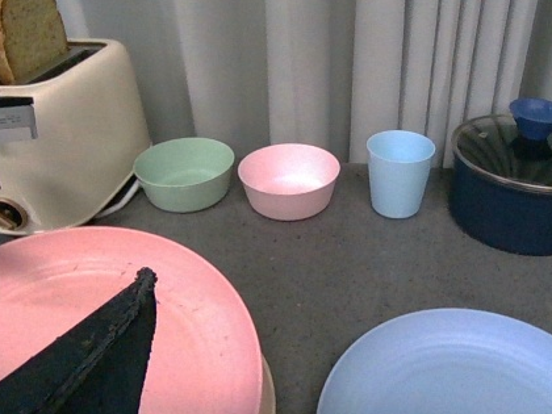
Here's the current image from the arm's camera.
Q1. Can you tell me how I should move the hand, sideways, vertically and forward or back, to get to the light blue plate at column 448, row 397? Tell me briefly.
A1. Shift 8.4 cm right, 26.9 cm down and 18.0 cm forward.

